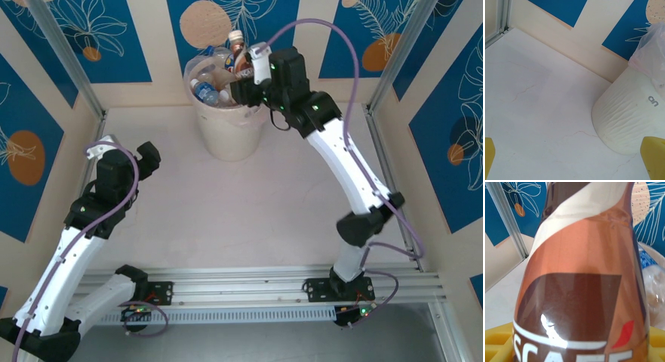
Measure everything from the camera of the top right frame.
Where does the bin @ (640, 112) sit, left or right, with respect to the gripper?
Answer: Right.
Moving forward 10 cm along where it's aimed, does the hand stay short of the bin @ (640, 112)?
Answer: Yep.
